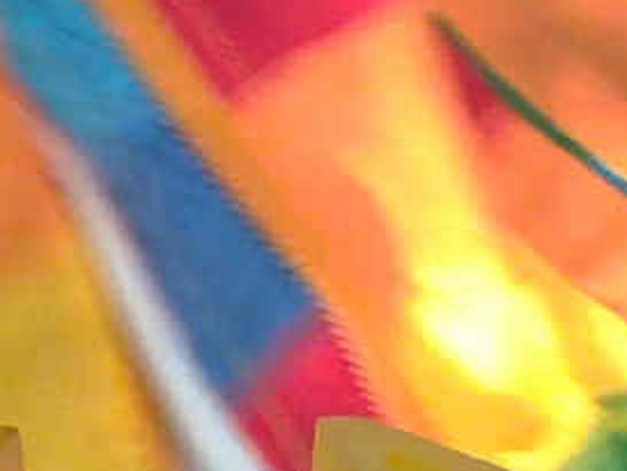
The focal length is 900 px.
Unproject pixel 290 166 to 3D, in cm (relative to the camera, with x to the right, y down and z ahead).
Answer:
(-0.5, -1.3, 17.1)

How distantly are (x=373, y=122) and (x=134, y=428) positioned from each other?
72 millimetres

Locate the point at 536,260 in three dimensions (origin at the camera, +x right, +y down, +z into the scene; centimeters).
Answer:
(4.7, 0.5, 20.6)

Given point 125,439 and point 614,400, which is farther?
point 614,400

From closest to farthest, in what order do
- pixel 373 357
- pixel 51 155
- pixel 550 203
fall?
pixel 51 155
pixel 373 357
pixel 550 203

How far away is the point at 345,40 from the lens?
0.162 metres

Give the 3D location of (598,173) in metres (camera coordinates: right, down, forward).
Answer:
(0.062, -0.014, 0.210)

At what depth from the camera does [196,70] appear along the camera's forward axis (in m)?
0.163

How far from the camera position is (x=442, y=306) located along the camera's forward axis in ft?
0.621

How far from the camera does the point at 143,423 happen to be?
16.8 centimetres

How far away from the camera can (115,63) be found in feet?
0.519

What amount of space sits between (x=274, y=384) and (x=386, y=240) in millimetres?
35

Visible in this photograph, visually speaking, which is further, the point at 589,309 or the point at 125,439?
the point at 589,309

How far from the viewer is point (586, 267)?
21.1 cm

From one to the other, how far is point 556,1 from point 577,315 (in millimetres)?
69

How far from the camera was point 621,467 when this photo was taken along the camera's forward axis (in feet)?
0.718

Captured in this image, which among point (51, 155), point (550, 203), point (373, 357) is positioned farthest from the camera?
point (550, 203)

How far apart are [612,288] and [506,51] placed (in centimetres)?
5.8

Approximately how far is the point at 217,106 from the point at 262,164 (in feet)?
0.046

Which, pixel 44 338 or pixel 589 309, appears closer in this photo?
pixel 44 338

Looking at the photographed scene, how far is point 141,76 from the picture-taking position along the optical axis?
16.0 centimetres

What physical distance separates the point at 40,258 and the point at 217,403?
4.3 centimetres

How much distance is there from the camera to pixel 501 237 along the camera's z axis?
19.9 cm
